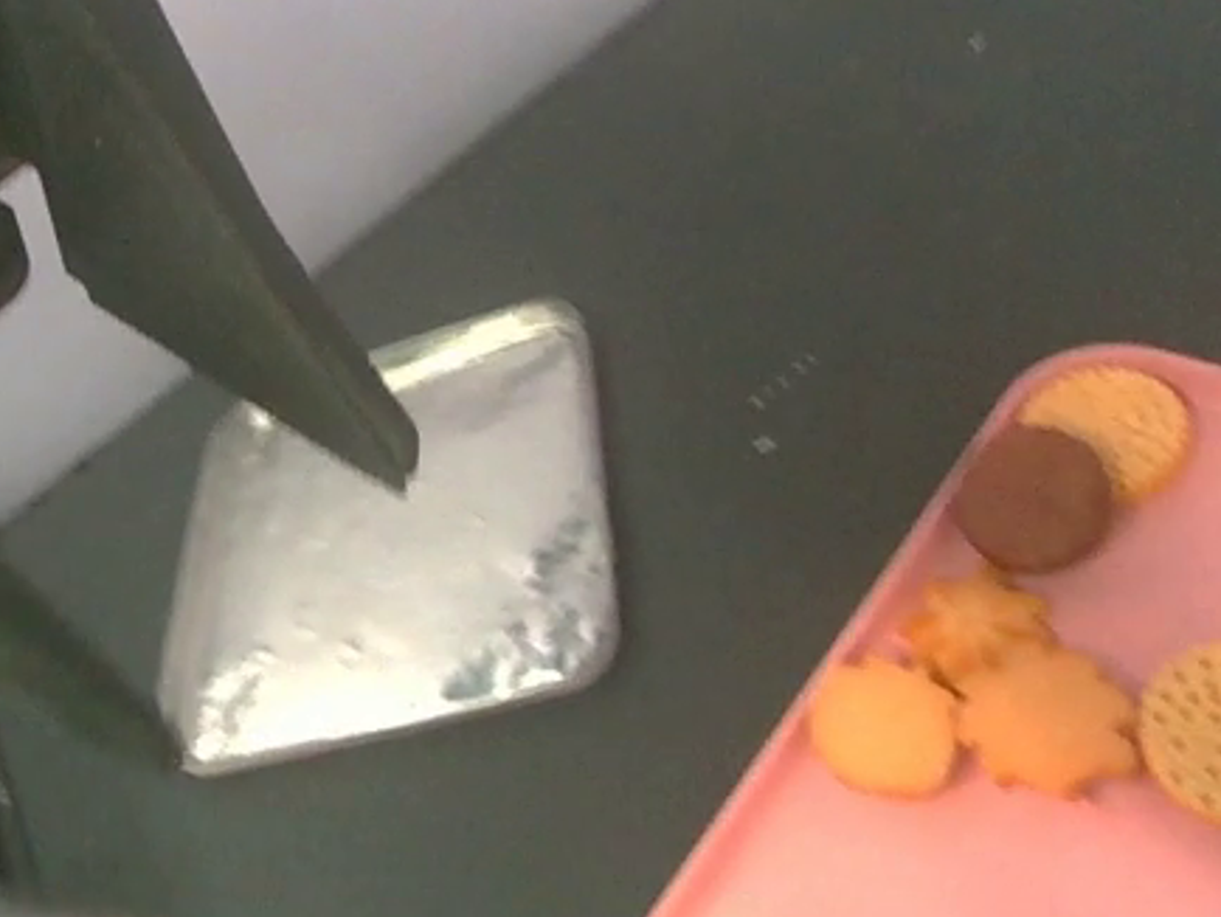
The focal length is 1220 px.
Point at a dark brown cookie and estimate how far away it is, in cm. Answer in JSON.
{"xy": [1031, 496], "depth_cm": 35.2}
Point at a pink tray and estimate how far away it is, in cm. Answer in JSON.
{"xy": [1056, 904], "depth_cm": 30.1}
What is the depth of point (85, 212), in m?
0.178
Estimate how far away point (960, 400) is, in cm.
41.5
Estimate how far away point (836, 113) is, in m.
0.545
